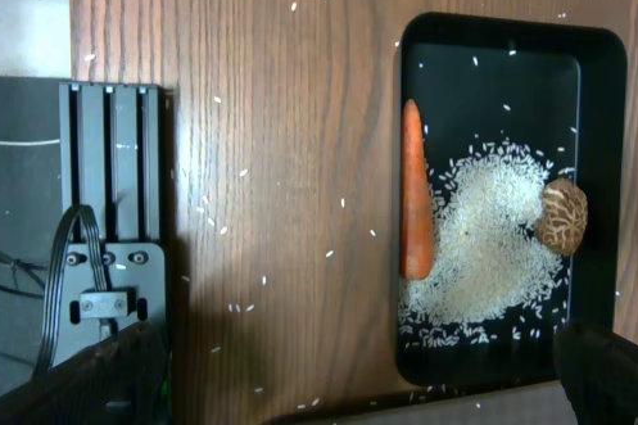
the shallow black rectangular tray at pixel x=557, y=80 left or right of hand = right
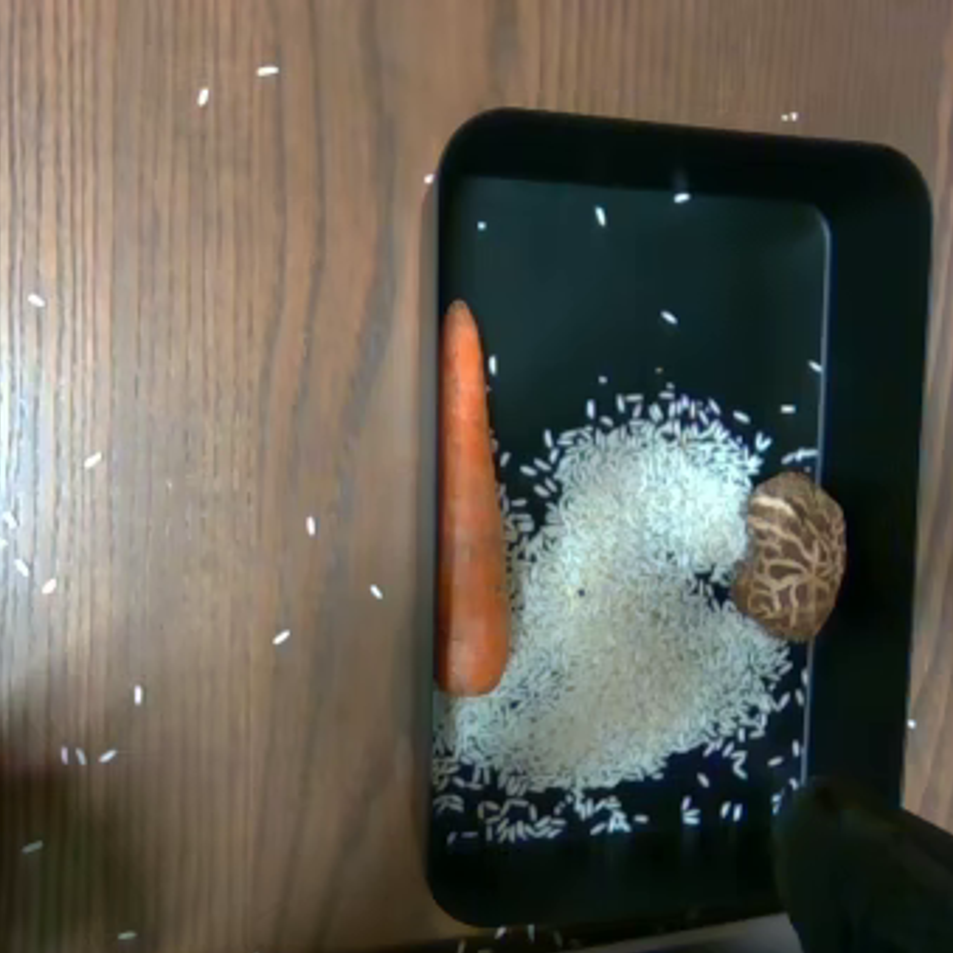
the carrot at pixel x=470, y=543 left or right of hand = right
